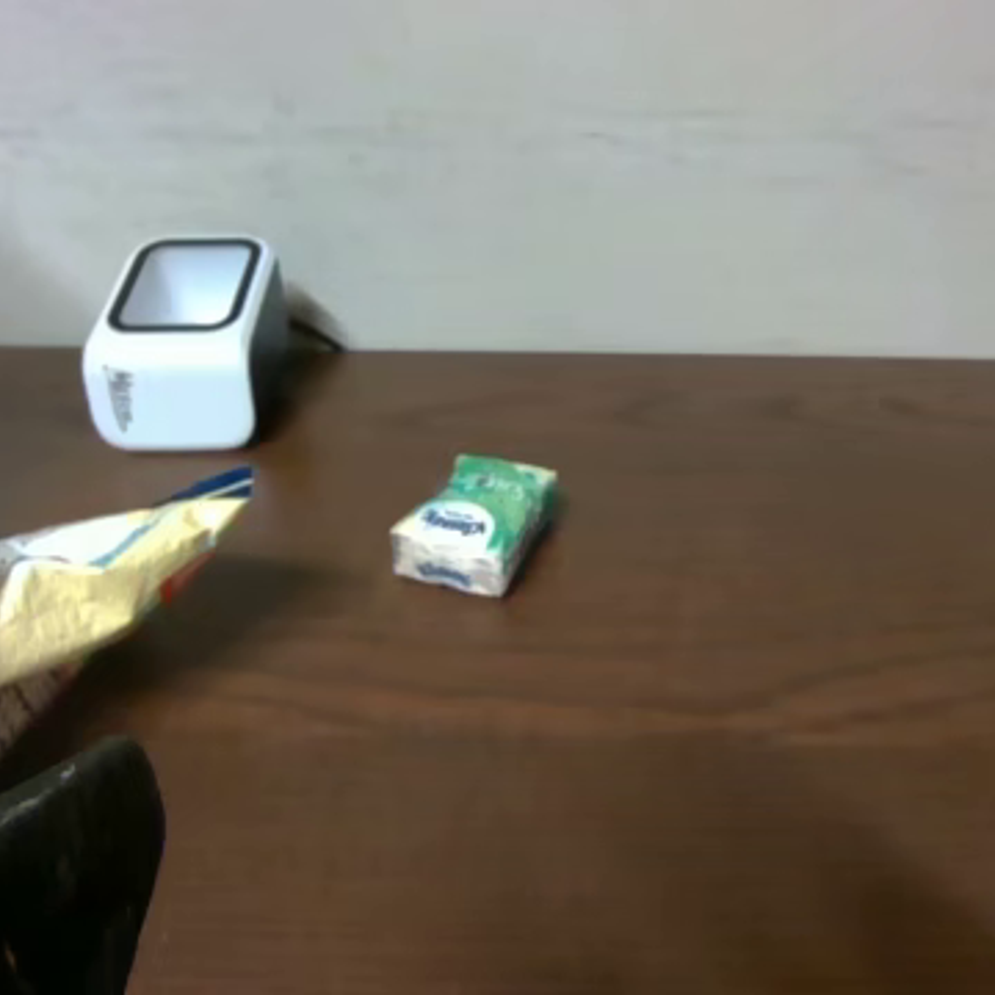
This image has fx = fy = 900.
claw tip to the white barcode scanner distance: 0.436 m.
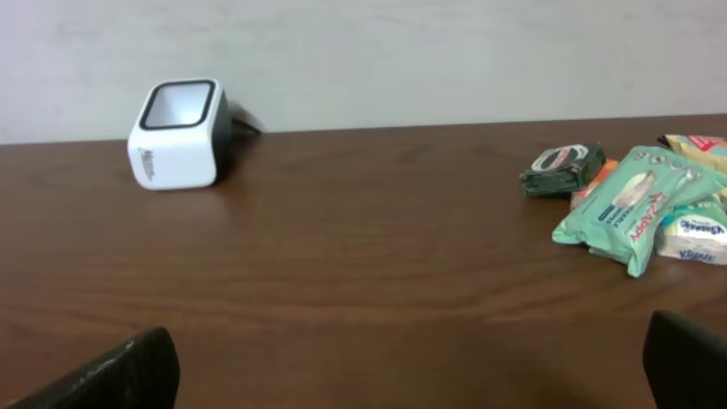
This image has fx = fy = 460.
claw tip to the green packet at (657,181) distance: 0.341 m.
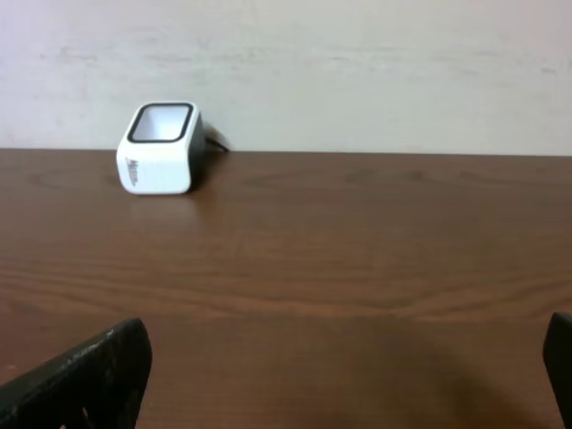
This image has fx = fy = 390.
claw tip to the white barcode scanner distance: 0.435 m.
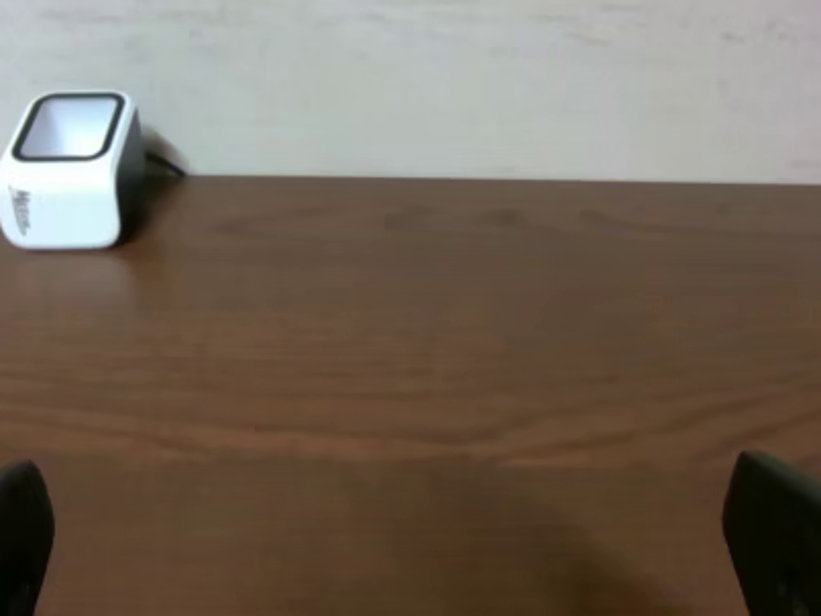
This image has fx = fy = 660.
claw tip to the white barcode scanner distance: 0.435 m.
